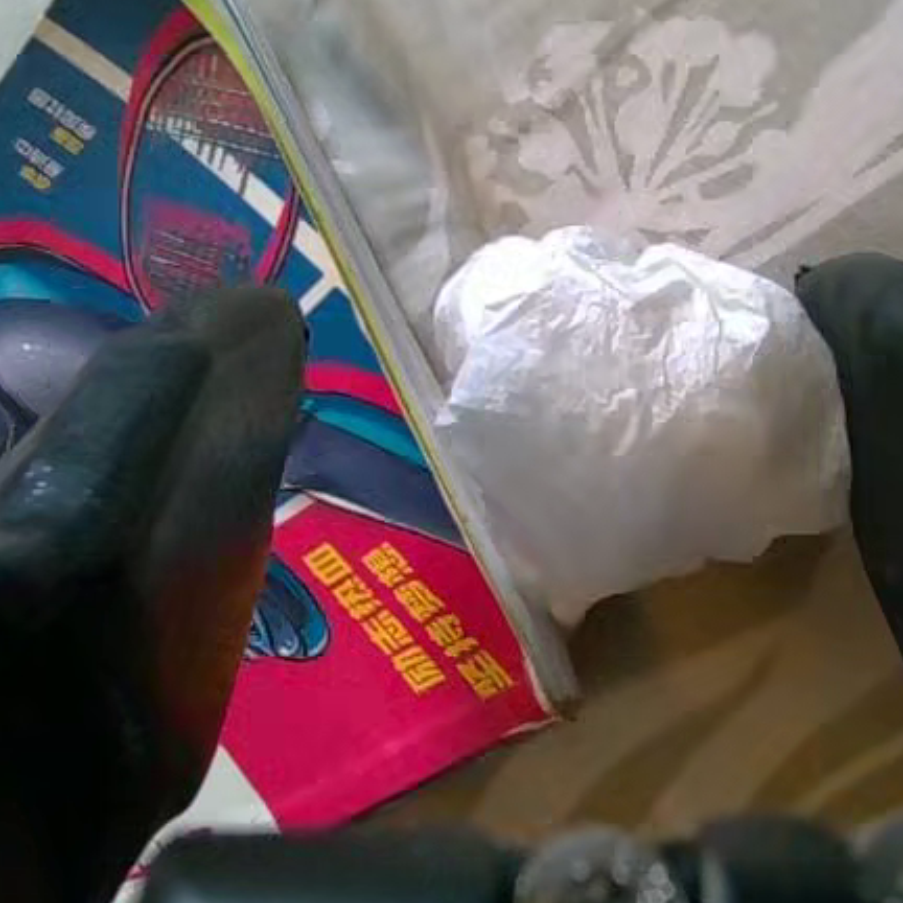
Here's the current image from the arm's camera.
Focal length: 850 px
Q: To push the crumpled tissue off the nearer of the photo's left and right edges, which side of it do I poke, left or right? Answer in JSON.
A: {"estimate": "left"}
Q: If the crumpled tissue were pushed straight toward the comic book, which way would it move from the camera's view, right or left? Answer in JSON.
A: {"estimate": "left"}
